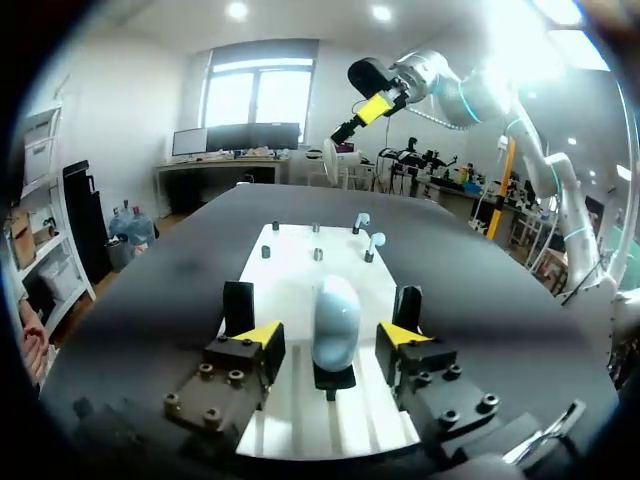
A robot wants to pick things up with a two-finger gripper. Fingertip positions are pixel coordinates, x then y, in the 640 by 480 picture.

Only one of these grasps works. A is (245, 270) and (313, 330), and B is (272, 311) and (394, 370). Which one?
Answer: B

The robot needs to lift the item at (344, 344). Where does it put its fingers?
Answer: [[289, 344], [374, 342]]

